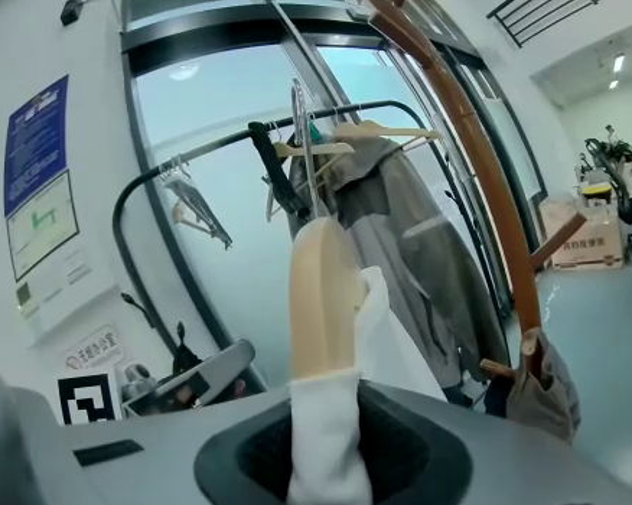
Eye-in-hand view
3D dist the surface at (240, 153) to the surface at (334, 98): 54.4 cm
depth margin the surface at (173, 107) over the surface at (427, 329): 35.6 cm
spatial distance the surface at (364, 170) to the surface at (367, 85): 115.8 cm
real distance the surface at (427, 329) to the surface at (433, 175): 108.0 cm
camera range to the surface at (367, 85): 120.4 cm
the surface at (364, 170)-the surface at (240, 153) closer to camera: the surface at (364, 170)
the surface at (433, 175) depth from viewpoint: 122.4 cm
